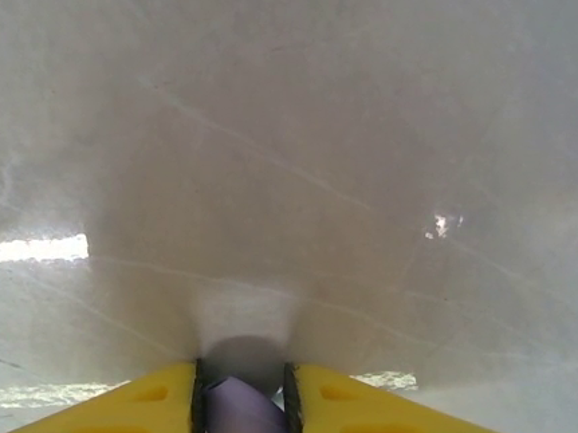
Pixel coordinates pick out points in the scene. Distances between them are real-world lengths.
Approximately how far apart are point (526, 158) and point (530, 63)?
0.013 metres

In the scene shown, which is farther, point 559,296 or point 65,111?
point 559,296

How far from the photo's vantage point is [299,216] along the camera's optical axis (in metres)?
0.076

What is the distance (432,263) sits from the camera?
0.083m

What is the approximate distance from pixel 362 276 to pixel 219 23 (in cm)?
4.3

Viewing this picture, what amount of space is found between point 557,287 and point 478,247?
1.6cm

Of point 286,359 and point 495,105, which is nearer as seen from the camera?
point 495,105

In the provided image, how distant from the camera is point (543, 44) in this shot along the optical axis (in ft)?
0.218

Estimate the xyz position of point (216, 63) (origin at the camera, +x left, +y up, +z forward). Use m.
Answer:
(0.009, 0.019, 0.064)

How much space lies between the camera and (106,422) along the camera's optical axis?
0.068 meters

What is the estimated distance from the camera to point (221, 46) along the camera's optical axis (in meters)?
0.063

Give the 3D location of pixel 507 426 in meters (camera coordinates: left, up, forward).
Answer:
(-0.040, -0.039, 0.104)

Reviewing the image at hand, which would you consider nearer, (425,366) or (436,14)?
(436,14)

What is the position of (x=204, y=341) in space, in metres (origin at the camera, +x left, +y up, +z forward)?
(0.014, -0.021, 0.088)

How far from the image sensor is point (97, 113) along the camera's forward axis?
0.066 m

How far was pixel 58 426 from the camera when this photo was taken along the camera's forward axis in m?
0.066

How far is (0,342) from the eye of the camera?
0.280ft

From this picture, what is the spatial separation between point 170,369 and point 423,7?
65mm

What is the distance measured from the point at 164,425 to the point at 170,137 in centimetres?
3.8

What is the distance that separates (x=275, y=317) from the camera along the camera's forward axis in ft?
0.282
